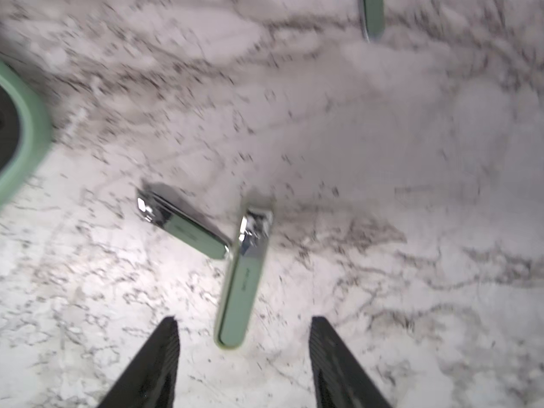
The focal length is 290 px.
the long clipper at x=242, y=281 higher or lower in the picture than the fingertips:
Higher.
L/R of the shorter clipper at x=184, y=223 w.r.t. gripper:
Left.
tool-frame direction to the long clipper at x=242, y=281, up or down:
Down.
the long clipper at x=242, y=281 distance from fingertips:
7.6 centimetres.
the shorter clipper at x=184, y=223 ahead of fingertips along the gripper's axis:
6.8 centimetres.
